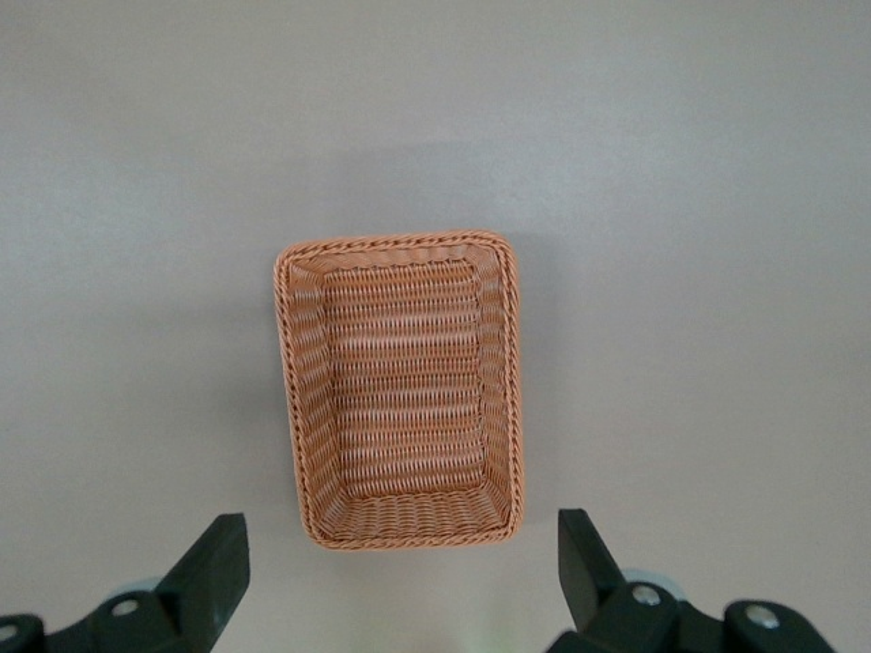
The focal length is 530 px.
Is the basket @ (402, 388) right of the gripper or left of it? left
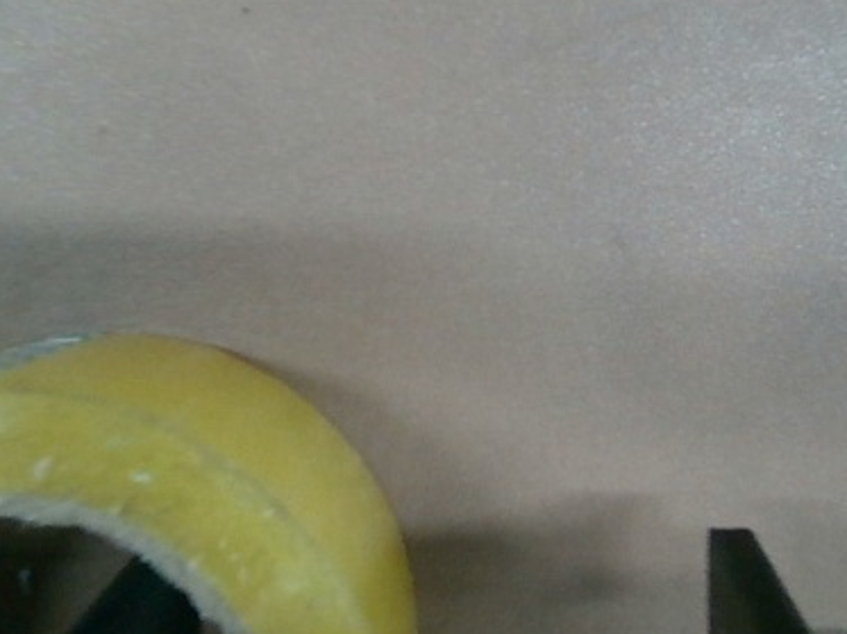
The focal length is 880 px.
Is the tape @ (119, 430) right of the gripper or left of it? left
